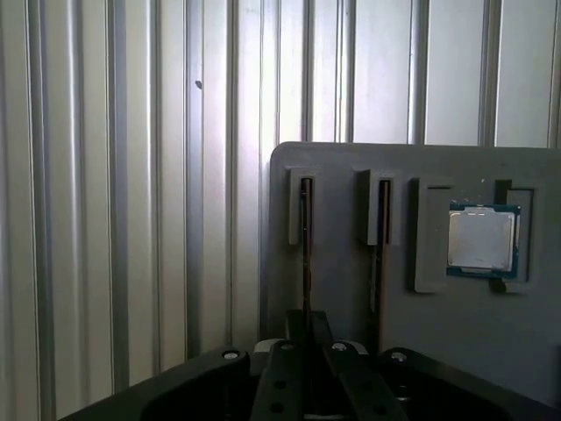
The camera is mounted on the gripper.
### Please tell me the depth of the grey holder at (343,263) as seen from the camera. Roughly is fine.
Roughly 18 cm.

### What is the distance between the camera and the processor chip at (480,239)? Roughly is fine.
Looks like 17 cm.

### Camera distance of the ram at (306,238)? Roughly is fine.
17 cm or so.

### Depth of the spot at pixel (108,87) from the viewer? Roughly is fine.
Estimated at 18 cm.

### What distance separates the spot at pixel (260,91) from the camera? Roughly is fine.
About 18 cm from the camera.

### Work out how far the spot at pixel (39,112) is from the camera's viewpoint. Roughly is fine.
Approximately 18 cm.

